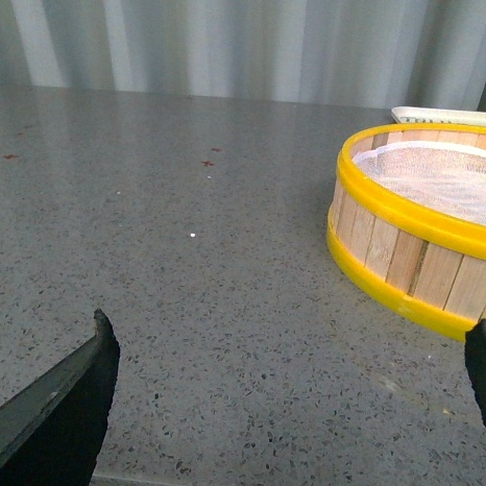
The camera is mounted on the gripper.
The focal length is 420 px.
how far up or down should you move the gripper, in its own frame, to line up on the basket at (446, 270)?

46mm down

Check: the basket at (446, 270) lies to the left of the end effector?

no

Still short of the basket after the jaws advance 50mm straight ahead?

yes

